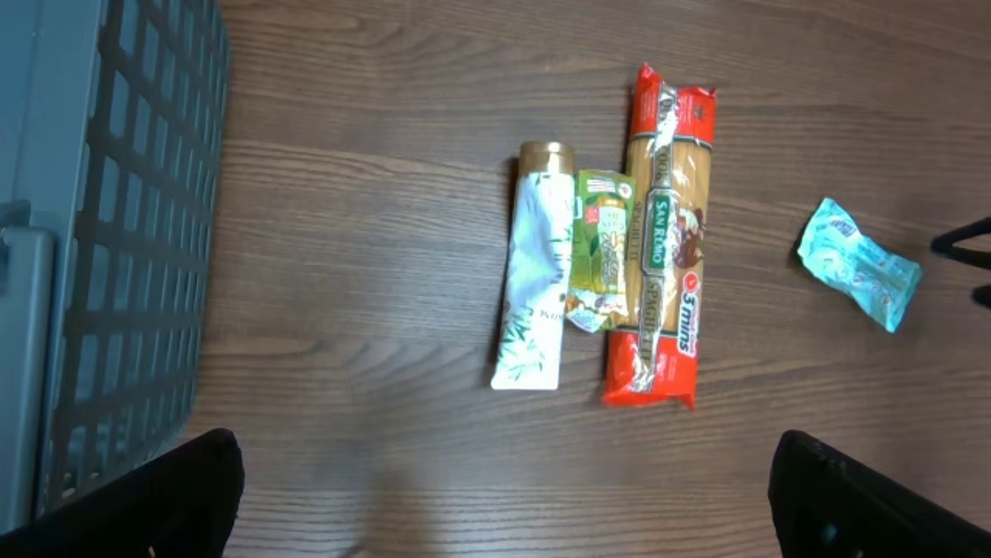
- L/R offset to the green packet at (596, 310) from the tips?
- Approximately 8.4 cm right.
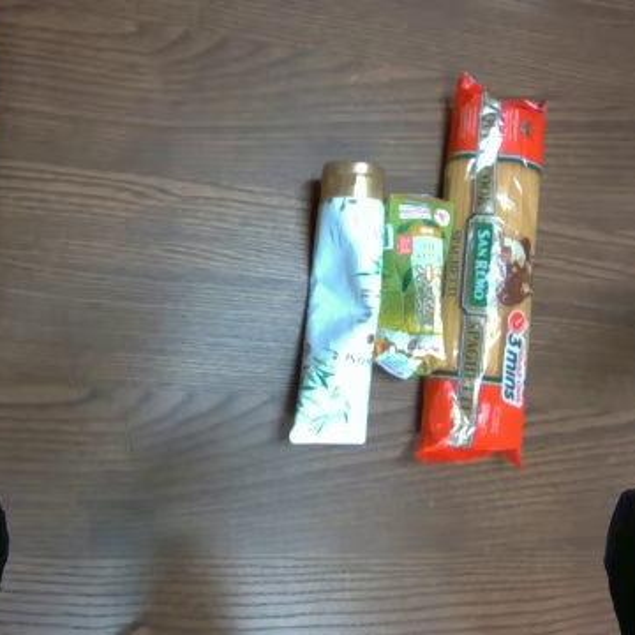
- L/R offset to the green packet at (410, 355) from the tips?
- Approximately 8.4 cm right.
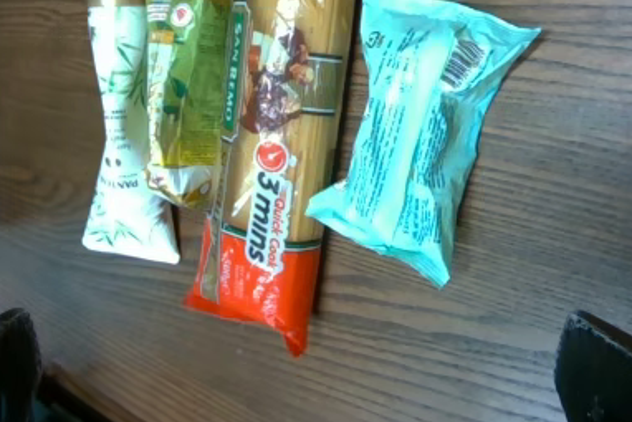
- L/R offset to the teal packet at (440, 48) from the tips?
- Approximately 6.5 cm right.
